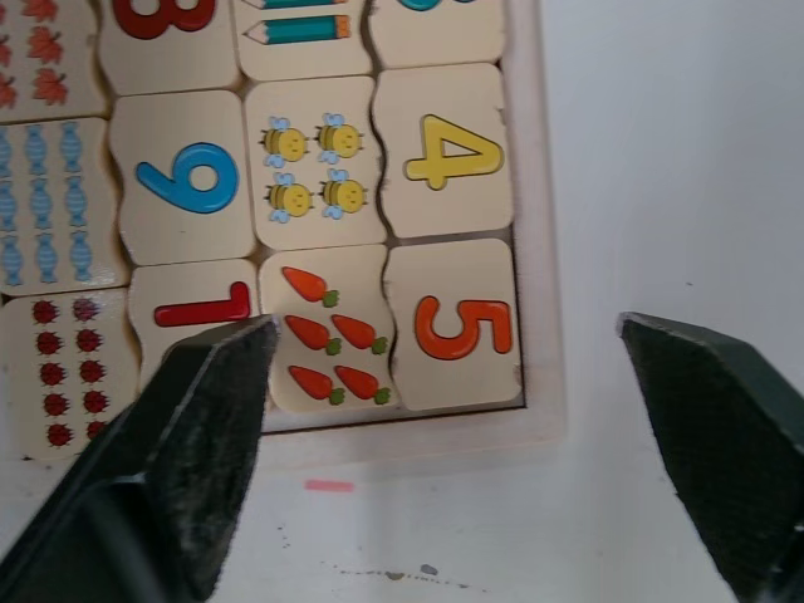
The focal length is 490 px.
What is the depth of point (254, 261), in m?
0.11
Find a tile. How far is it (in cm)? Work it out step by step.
Pixel: (450, 294)
Edge pixels: (445, 243), (460, 405)
Apparent size = √((460 − 445)² + (405 − 243)²) = 163 px
True size ≈ 3.7 cm
Depth = focal length × true size ÷ apparent size = 490 × 3.7 ÷ 163 = 11.1 cm
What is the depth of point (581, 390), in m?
0.11
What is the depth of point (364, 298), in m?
0.11
